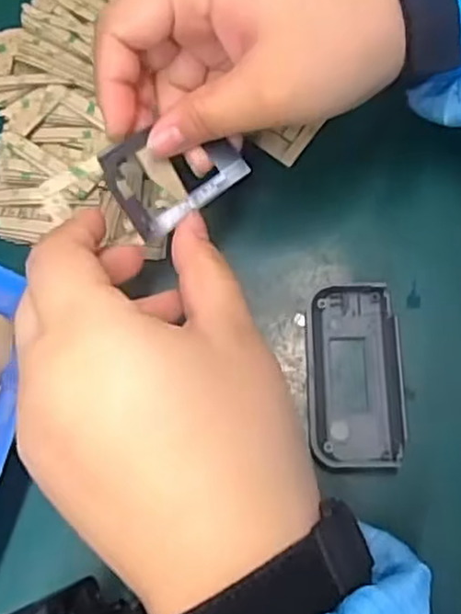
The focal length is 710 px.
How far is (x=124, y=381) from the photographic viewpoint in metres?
0.205

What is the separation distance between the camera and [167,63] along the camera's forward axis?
288 mm

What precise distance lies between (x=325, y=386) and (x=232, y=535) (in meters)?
0.109

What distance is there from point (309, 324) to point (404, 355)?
0.141 ft

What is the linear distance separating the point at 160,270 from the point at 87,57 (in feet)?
0.381

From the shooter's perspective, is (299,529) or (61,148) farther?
(61,148)

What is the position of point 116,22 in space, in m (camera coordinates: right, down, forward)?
(-0.042, -0.105, 0.253)

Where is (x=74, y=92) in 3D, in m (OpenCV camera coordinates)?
(-0.076, -0.106, 0.344)

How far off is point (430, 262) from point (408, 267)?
1.0 centimetres

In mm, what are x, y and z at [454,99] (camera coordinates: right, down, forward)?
(94, -87, 286)

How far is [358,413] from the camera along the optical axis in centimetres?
29.6

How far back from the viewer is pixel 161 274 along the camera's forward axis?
1.059 ft

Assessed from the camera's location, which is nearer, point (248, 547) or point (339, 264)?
point (248, 547)

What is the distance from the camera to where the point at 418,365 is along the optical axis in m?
0.303

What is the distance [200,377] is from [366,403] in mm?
110

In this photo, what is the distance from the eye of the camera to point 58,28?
1.155 feet

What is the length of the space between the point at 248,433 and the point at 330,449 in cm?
8.8

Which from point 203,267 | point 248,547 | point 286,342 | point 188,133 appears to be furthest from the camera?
point 286,342

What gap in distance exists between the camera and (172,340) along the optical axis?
214 millimetres

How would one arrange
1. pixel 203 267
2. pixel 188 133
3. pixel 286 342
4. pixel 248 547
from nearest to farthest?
pixel 248 547 < pixel 203 267 < pixel 188 133 < pixel 286 342

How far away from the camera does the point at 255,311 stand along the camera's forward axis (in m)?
0.313

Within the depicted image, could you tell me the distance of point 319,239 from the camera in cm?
32.3
